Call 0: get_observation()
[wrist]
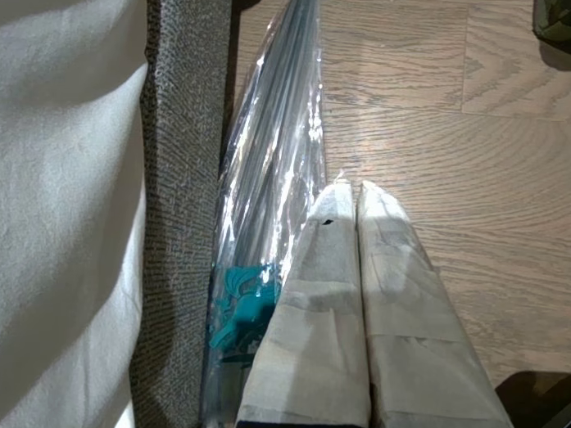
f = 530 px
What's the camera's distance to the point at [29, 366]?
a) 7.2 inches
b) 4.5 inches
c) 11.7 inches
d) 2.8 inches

a

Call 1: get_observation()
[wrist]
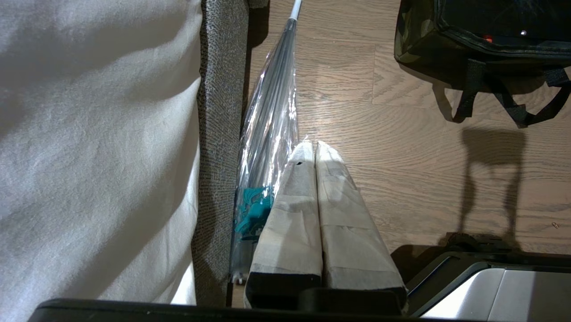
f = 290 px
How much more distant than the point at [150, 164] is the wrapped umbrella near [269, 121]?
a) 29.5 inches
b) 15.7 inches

b

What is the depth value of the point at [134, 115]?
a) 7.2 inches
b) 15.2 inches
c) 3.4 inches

a

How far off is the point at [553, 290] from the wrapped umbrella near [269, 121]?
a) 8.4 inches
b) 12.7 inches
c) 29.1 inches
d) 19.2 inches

d

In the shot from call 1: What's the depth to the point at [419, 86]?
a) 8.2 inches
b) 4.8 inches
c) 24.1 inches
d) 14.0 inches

c

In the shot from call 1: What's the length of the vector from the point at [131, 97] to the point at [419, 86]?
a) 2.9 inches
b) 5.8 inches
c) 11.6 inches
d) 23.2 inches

d

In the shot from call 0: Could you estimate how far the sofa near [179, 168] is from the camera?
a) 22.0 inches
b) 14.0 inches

b

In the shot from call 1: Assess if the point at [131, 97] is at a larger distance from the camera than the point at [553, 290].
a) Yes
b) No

b

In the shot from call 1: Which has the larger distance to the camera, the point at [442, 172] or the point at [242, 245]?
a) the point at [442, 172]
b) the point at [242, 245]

a

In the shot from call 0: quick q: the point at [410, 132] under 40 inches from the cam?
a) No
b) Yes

b

